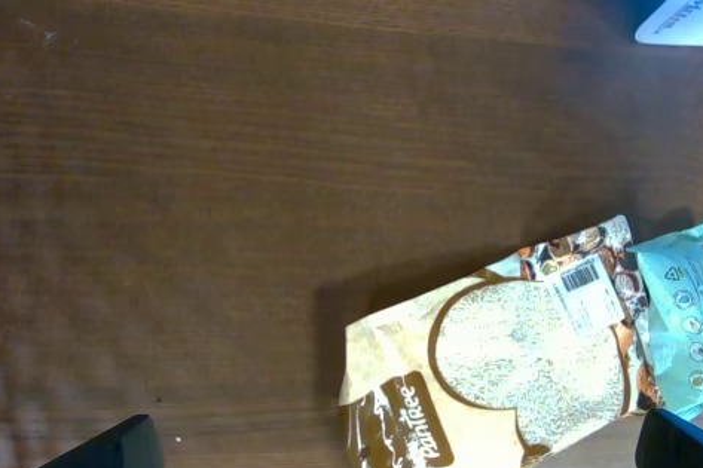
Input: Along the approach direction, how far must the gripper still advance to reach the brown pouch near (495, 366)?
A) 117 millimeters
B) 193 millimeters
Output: B) 193 millimeters
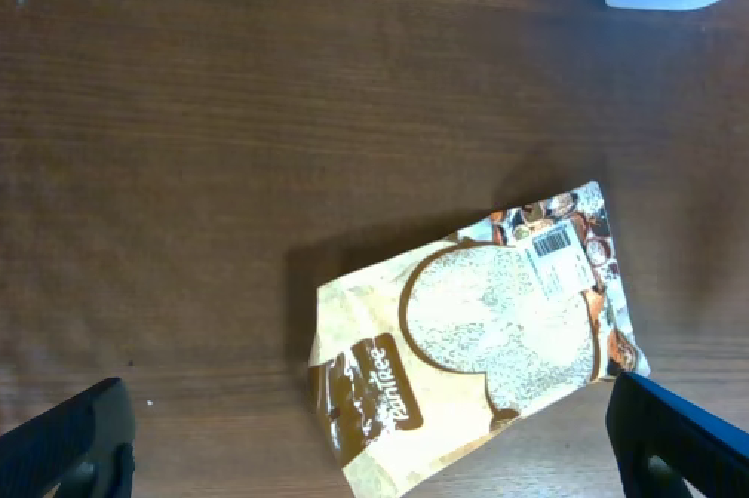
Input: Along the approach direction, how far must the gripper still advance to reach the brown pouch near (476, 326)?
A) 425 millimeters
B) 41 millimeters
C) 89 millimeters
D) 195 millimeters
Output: D) 195 millimeters
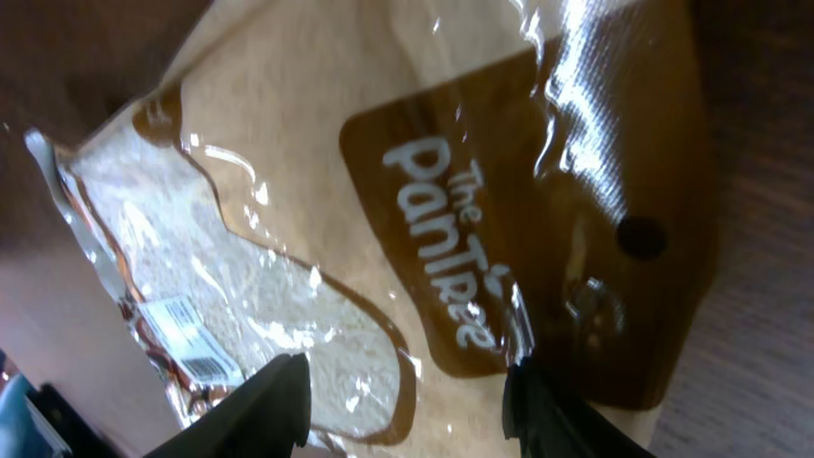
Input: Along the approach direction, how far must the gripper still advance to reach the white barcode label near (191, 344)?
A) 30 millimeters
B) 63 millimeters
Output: B) 63 millimeters
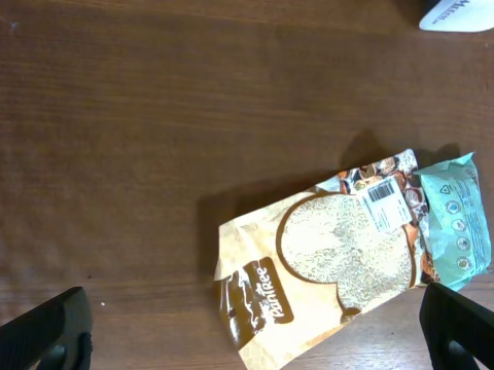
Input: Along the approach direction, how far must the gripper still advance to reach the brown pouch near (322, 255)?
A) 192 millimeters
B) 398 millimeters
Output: A) 192 millimeters
